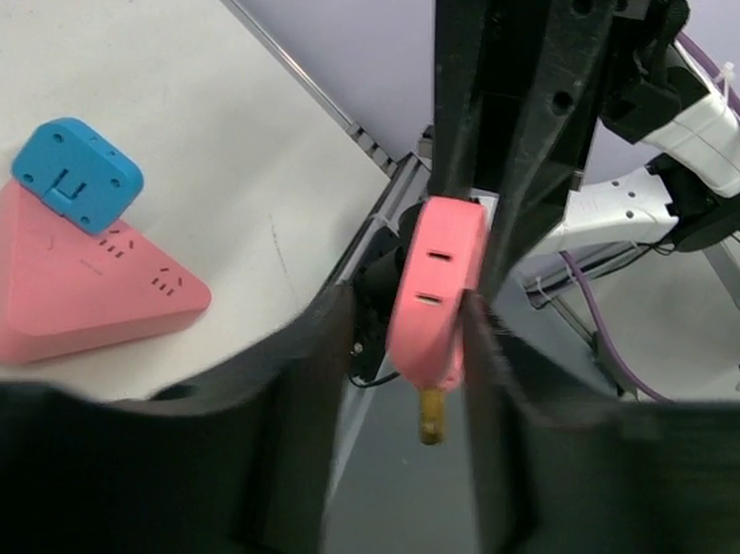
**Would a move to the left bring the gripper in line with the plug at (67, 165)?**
Yes

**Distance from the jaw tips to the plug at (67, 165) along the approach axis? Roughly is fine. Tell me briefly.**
Close to 15 centimetres.

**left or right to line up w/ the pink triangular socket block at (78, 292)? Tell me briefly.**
Looks like left.

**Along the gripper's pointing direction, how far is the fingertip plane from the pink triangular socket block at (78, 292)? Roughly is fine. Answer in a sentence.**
I'd say 9 centimetres.

